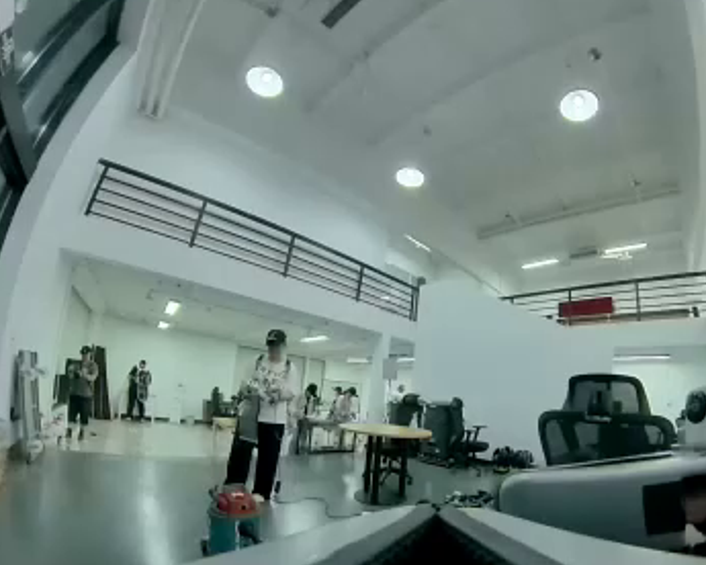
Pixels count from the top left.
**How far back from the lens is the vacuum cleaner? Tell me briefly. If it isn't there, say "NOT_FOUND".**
Approximately 1.44 metres.

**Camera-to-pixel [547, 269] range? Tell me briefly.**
9.20 metres or so.

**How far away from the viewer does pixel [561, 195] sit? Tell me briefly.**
About 6.77 metres.

